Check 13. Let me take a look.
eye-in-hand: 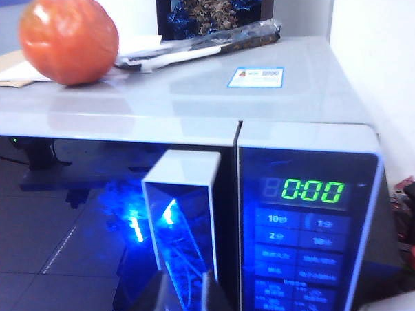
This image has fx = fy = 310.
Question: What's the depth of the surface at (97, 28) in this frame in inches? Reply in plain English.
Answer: The surface at (97, 28) sits about 10.2 inches away.

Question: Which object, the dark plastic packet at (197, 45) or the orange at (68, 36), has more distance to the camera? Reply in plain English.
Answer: the dark plastic packet

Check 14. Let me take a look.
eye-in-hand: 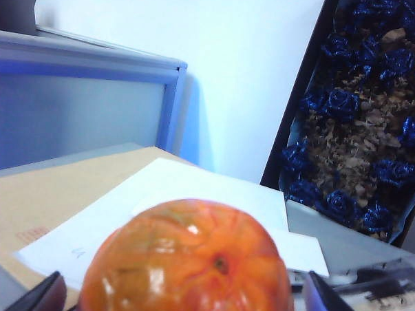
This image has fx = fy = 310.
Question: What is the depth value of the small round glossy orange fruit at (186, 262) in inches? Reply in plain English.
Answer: Somewhere near 4.0 inches.

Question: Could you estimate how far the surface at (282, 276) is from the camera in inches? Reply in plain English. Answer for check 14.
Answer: Its depth is about 4.4 inches.

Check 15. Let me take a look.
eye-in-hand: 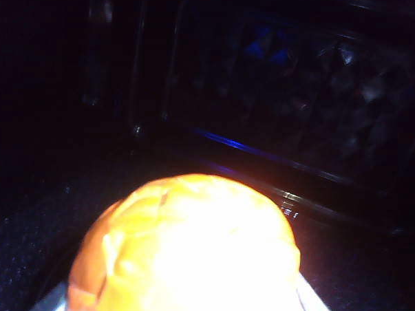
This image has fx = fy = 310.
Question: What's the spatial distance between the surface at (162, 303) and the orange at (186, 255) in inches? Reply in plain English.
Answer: Estimated: 0.5 inches.

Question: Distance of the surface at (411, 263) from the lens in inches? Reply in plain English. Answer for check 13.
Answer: Close to 12.8 inches.

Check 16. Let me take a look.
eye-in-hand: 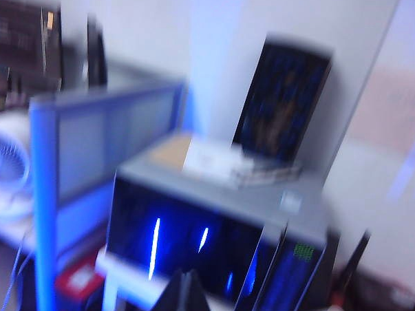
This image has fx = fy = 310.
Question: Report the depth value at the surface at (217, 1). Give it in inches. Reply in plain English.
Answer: Around 43.3 inches.

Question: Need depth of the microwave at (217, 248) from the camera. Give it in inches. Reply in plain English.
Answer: Roughly 26.4 inches from the viewpoint.

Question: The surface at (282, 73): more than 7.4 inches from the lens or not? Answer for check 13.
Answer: yes

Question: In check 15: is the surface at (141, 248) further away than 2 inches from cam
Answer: yes

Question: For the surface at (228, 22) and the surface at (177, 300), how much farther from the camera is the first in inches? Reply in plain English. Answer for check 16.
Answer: 40.1 inches behind.

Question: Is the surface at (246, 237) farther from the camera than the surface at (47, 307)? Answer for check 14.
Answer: yes

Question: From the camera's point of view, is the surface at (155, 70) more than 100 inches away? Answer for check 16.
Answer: no

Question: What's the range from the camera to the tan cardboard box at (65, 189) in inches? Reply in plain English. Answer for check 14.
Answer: 10.2 inches from the camera.

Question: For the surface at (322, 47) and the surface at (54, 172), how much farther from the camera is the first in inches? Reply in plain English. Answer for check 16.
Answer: 10.2 inches behind.

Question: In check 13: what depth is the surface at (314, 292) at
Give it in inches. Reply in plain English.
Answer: Somewhere near 8.6 inches.

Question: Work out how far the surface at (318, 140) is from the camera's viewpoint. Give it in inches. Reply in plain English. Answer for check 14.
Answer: Somewhere near 19.0 inches.

